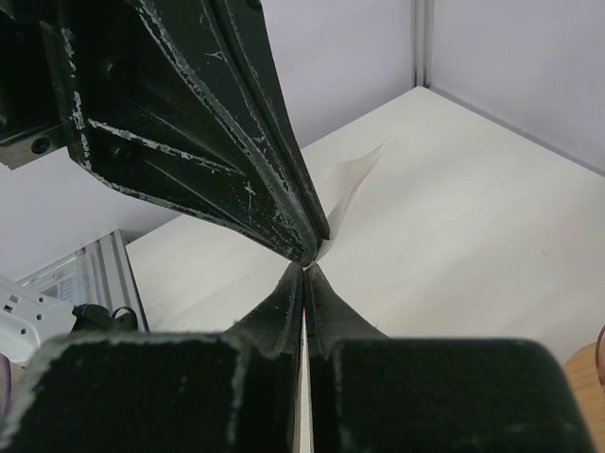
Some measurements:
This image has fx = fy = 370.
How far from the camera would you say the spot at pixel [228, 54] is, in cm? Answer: Around 9.9 centimetres
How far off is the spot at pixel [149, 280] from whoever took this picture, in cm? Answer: Around 62.0 centimetres
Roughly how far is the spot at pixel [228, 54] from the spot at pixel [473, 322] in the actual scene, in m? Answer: Around 0.456 metres
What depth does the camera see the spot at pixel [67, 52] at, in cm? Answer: Around 9.3 centimetres
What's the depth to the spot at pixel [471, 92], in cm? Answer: Around 74.2 centimetres
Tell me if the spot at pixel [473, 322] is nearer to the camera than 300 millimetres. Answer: No
